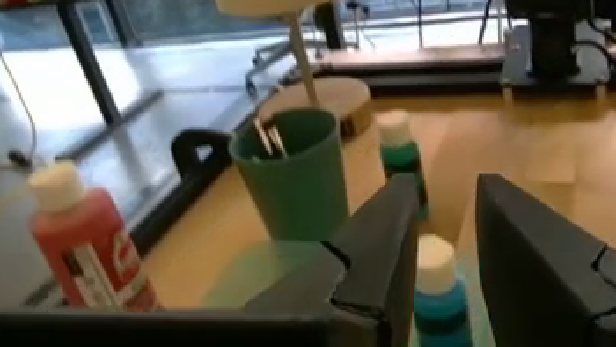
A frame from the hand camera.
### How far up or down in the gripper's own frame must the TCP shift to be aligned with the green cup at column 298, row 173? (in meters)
down: 0.13

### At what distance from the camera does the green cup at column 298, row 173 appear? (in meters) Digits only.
0.41

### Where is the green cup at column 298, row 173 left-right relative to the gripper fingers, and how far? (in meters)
left: 0.08

